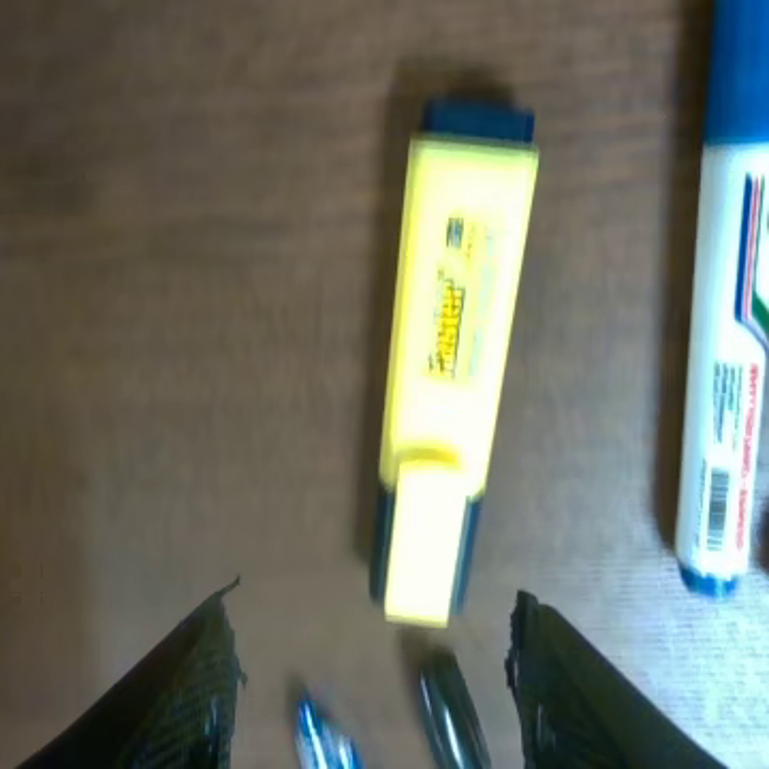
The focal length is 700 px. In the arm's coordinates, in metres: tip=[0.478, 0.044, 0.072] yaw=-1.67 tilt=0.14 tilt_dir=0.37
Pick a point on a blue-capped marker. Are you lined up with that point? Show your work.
Blue-capped marker: at (742, 265)
Going straight down, the gripper lands at: (397, 450)
Error right in the picture ≈ 0.068 m
Error up in the picture ≈ 0.042 m
Picture right, in the arm's axes = (cos(yaw), sin(yaw)) = (cos(-1.67), sin(-1.67)) = (-0.099, -0.995)
Picture up, in the arm's axes = (-sin(yaw), cos(yaw)) = (0.995, -0.099)
Move = error right * picture right + error up * picture up = 0.068 * (-0.099, -0.995) + 0.042 * (0.995, -0.099) = (0.035, -0.072) m
Goal = tip + move = (0.478, 0.044) + (0.035, -0.072) = (0.513, -0.028) m
Length of the move = sqrt(0.035^2 + (-0.072)^2) = 0.080 m
Lined up (within 0.02 m)? 0.080 >= 0.02, so no
